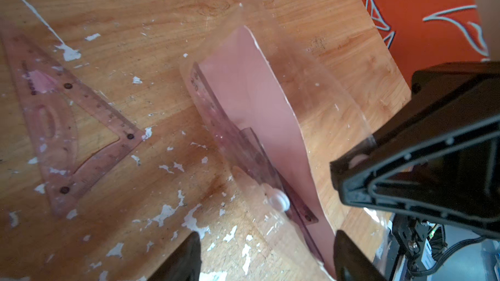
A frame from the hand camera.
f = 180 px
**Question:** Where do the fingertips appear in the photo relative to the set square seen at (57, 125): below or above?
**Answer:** below

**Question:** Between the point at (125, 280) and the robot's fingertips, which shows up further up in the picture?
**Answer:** the robot's fingertips

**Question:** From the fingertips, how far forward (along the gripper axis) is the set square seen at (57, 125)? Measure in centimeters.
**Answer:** 5.2 centimeters

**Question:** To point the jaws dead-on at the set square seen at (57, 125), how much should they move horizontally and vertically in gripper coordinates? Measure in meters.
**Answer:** left: 0.142 meters, then up: 0.038 meters

